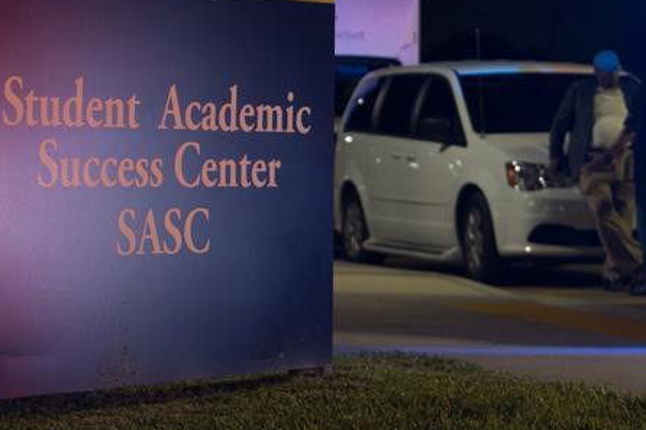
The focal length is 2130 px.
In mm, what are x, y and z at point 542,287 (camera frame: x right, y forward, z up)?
(1907, 18471, -631)

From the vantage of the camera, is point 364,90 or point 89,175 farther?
point 364,90

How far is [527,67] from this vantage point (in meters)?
19.0

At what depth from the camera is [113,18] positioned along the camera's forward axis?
9.72 meters

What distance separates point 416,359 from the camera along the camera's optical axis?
11494 millimetres

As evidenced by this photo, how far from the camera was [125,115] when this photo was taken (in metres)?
9.80

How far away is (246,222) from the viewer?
10.3 metres

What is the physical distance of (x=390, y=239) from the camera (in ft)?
66.1

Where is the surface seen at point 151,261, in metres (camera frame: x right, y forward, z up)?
(-0.79, 9.94, -0.21)

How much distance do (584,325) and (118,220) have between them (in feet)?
17.5

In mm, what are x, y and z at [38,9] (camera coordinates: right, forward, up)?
(-1246, 9427, 902)

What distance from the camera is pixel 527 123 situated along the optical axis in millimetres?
18627

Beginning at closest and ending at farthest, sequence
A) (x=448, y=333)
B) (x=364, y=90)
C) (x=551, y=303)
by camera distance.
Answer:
(x=448, y=333) → (x=551, y=303) → (x=364, y=90)

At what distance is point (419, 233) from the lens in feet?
64.0

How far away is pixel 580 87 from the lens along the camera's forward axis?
17.0 metres

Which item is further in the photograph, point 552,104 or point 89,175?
point 552,104

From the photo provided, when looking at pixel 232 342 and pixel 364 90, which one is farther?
pixel 364 90

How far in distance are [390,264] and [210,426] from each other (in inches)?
488

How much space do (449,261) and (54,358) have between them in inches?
396

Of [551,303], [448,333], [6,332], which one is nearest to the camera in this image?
[6,332]

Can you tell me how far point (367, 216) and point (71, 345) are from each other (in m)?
11.0

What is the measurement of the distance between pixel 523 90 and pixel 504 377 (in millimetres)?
8321

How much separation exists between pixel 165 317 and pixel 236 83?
1198mm
